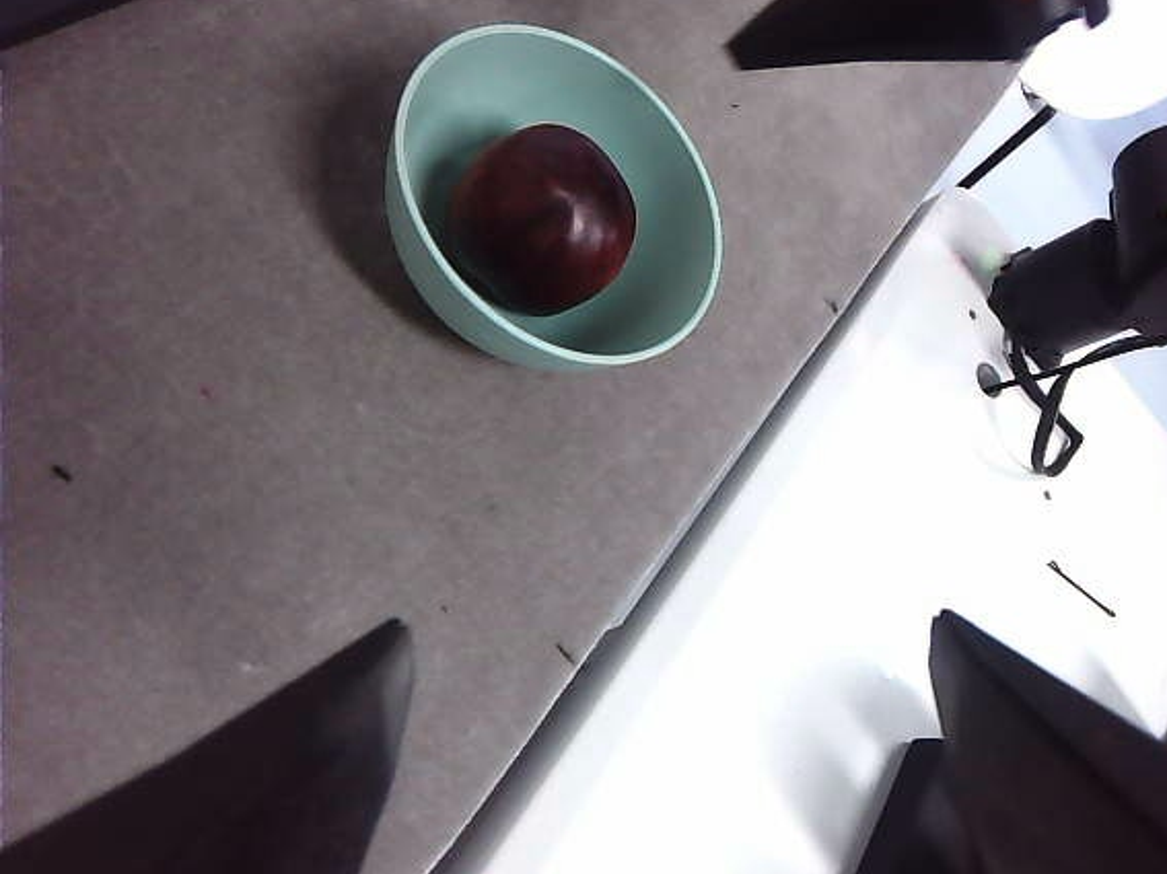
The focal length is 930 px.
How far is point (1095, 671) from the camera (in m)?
0.487
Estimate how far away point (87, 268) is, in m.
0.267
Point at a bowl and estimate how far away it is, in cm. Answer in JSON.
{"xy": [690, 313], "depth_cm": 32.0}
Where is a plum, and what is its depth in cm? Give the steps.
Position in the image: (540, 219)
Endpoints: (481, 154), (609, 282)
Size in pixels = √((609 − 481)² + (282 − 154)²) = 181 px
True size ≈ 5.8 cm
Depth = focal length × true size / size in pixels = 930 × 5.8 / 181 = 29.8 cm
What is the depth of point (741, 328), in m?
0.410
